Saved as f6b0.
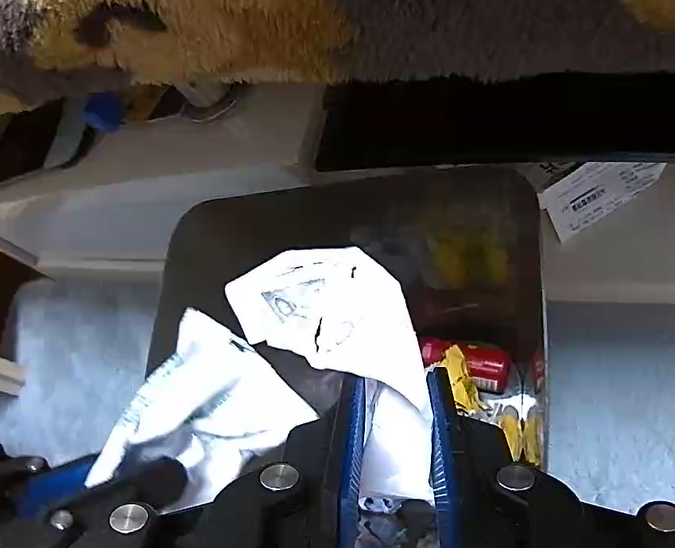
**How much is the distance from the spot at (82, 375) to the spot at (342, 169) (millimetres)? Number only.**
516

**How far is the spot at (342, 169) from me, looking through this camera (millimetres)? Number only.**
258

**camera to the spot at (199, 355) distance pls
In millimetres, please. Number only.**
195

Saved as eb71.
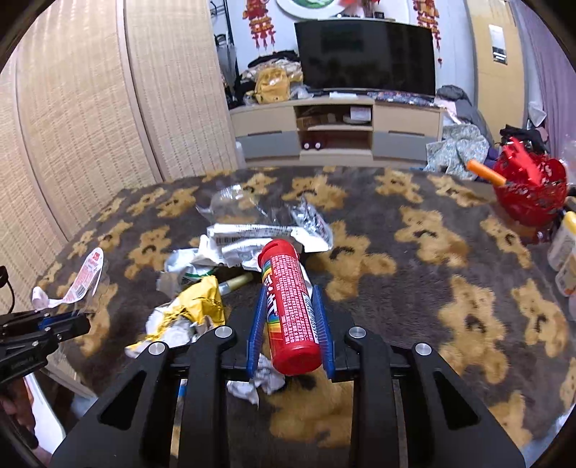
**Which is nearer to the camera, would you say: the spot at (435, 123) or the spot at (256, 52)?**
spot at (435, 123)

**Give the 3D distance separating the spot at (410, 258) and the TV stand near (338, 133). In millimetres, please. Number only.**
1409

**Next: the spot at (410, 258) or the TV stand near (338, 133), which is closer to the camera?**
spot at (410, 258)

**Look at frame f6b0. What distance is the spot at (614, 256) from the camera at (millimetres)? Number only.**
339

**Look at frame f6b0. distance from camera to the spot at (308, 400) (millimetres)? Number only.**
172

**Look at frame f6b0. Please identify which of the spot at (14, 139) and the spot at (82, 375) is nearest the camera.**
spot at (14, 139)

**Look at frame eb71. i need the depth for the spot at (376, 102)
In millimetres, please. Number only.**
1111

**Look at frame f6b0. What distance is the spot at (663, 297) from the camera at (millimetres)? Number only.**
337

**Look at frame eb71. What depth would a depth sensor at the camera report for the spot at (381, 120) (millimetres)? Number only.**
1178

